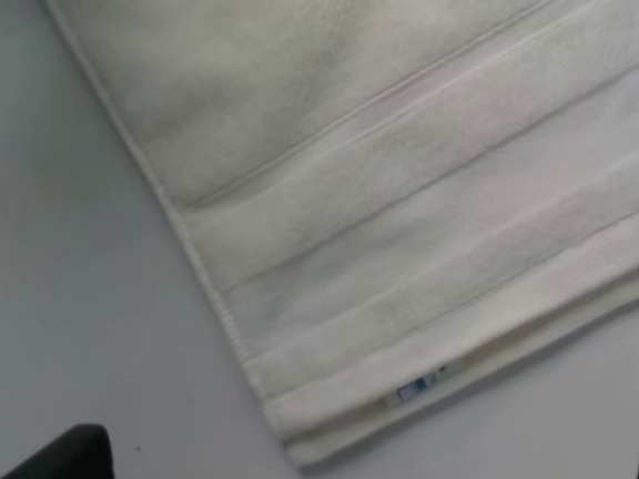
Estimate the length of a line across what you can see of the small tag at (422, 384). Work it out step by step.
True size ~ 2.9 cm
Edge pixels: (386, 403), (452, 370)
Size in pixels = sqrt((452 - 386)**2 + (403 - 370)**2) = 74 px
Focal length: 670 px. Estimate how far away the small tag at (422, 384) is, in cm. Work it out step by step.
Distance from the camera = focal length * true size / size in pixels = 670 * 2.9 / 74 = 26.3 cm
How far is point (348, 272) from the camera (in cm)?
27.2
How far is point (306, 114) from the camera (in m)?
0.275
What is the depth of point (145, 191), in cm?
28.4
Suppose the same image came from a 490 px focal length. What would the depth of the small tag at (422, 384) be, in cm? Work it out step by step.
Distance from the camera = focal length * true size / size in pixels = 490 * 2.9 / 74 = 19.2 cm
